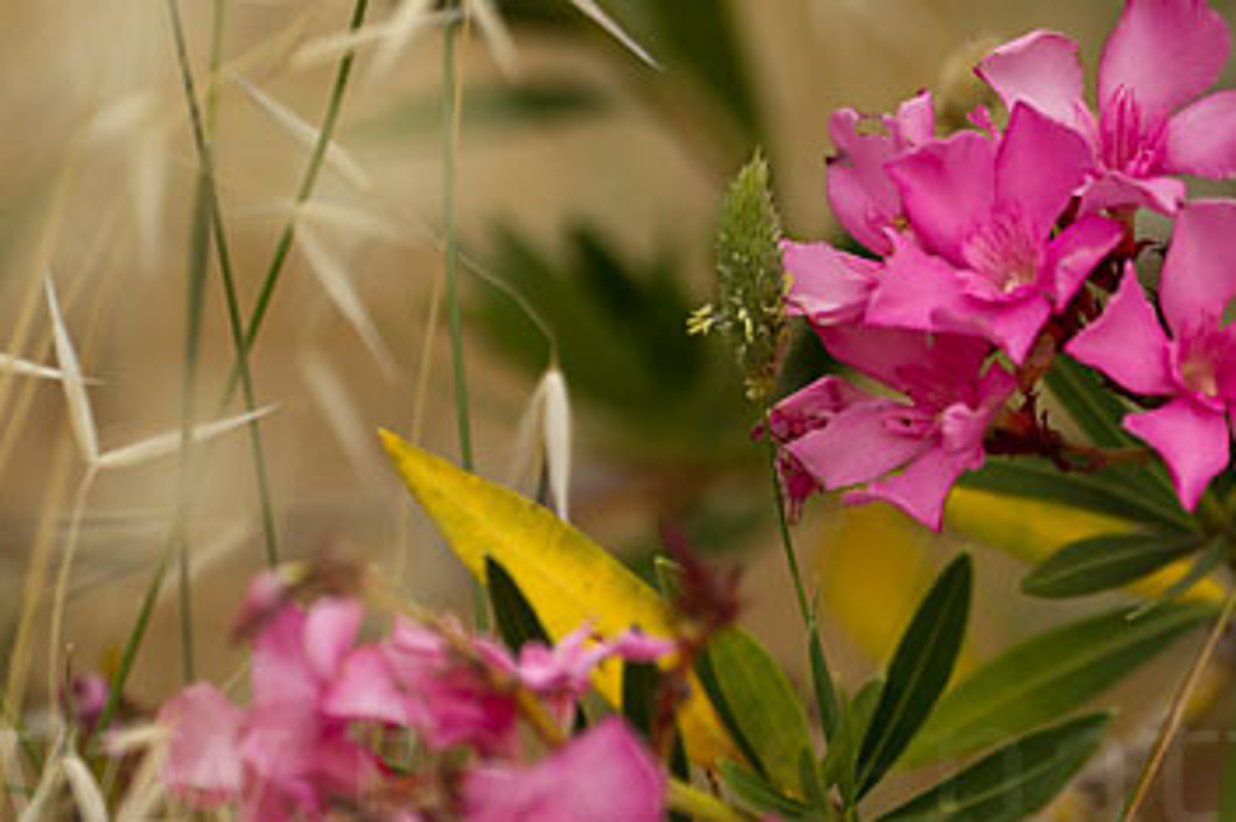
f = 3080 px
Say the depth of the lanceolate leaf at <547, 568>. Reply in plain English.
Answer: The range from the camera to the lanceolate leaf at <547, 568> is 19.4 in.
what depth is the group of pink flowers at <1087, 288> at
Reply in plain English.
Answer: The group of pink flowers at <1087, 288> has a depth from the camera of 18.8 in.
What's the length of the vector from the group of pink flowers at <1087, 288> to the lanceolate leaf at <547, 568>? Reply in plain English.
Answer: The distance of the group of pink flowers at <1087, 288> from the lanceolate leaf at <547, 568> is about 3.8 in.
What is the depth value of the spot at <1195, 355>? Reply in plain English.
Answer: The camera is separated from the spot at <1195, 355> by 18.6 in.
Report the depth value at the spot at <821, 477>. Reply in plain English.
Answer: From the lens, the spot at <821, 477> is about 18.6 in away.
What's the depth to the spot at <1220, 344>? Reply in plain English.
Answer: The spot at <1220, 344> appears at a camera distance of 18.5 in.
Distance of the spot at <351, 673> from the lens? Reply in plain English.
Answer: Looking through the camera, the spot at <351, 673> is about 17.3 in away.
